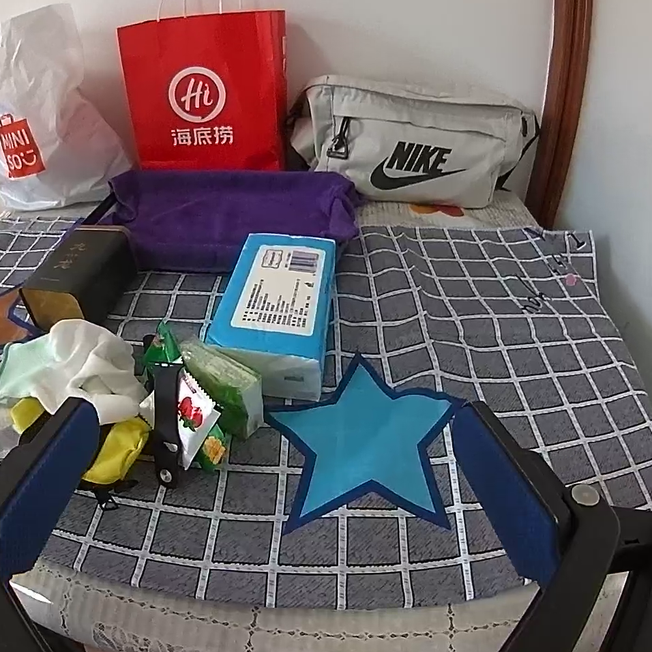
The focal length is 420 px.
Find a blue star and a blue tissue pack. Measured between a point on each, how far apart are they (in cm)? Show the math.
Blue star: at (363, 441), depth ≈ 29.2 cm
Blue tissue pack: at (272, 312), depth ≈ 33.4 cm
Gap across the image ≈ 11.6 cm
Depth gap = 33.4 - 29.2 = 4.2 cm
Straight-line distance = sqrt(gap across the image^2 + depth gap^2) = sqrt(11.6^2 + 4.2^2) = 12.3 cm
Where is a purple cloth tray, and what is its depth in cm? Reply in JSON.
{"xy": [185, 219], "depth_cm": 56.0}
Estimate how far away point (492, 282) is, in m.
0.445
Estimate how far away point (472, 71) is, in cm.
59.8
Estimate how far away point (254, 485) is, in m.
0.274
